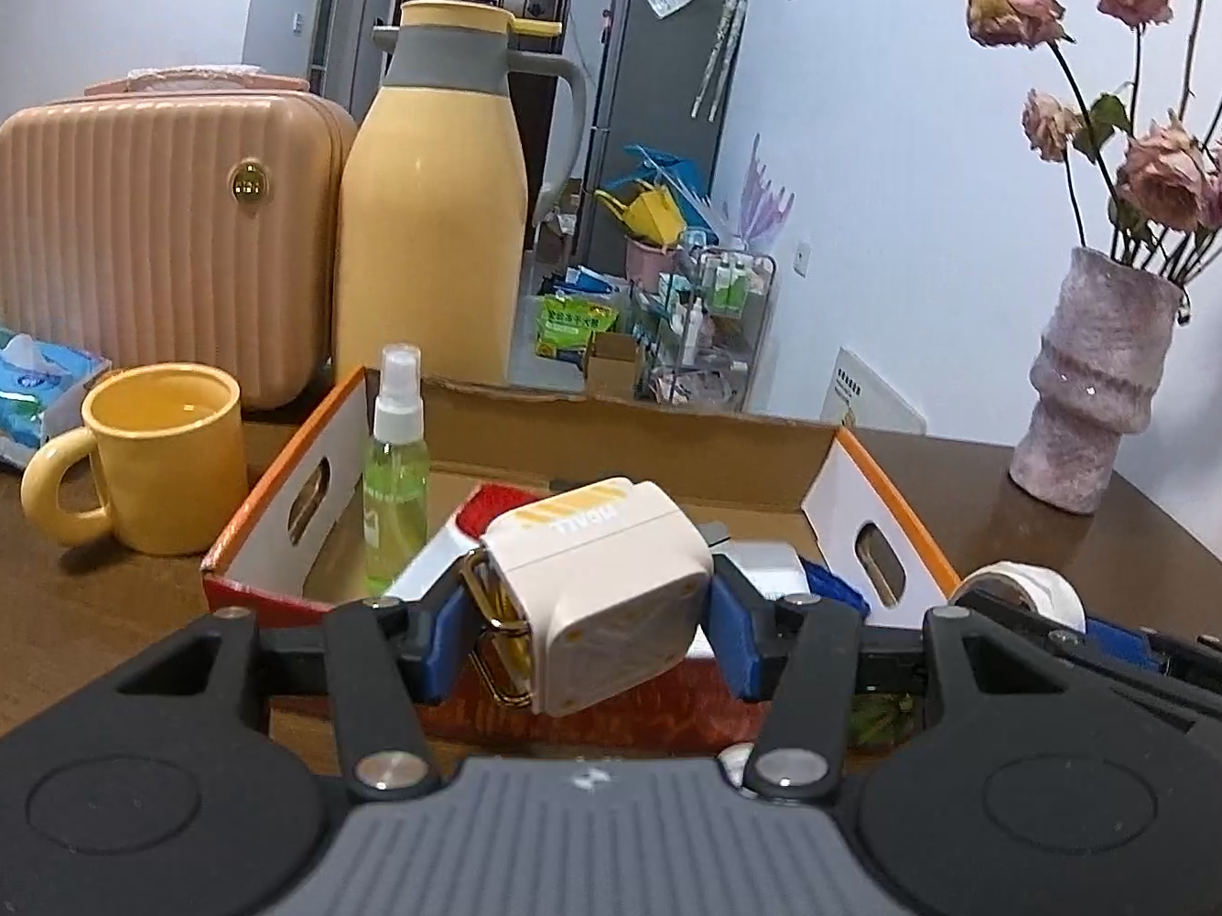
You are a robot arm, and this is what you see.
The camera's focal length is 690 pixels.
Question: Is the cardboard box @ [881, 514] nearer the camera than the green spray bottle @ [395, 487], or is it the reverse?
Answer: The green spray bottle, by the look of it.

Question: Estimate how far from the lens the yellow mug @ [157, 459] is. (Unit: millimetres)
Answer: 293 mm.

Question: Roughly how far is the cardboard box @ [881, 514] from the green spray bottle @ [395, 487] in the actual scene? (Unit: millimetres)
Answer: Just about 266 mm.

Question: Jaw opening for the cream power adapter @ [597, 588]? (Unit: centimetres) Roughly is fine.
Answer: About 4 cm, judging by the image.

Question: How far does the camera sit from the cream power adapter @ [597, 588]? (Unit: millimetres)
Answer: Estimated at 121 mm.

